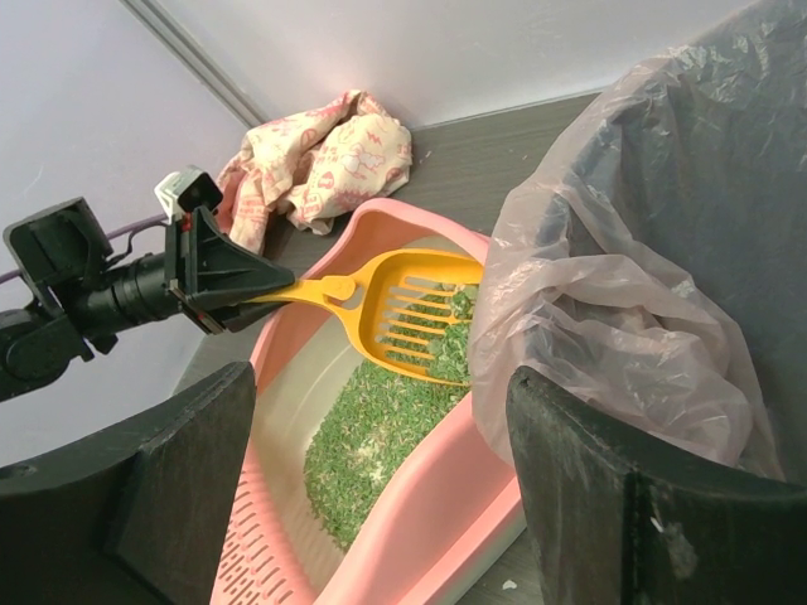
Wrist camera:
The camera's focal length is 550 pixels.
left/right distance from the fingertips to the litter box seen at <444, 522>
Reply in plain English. 1.5 in right.
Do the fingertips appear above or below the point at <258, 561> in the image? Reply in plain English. The fingertips appear above the point at <258, 561> in the image.
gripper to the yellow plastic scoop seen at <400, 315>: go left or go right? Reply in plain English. I'm going with right.
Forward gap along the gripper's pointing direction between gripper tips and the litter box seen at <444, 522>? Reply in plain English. 1.2 in forward.
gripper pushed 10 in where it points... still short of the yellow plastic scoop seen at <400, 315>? no
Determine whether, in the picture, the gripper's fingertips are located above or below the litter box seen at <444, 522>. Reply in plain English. The gripper's fingertips appear above the litter box seen at <444, 522> in the picture.
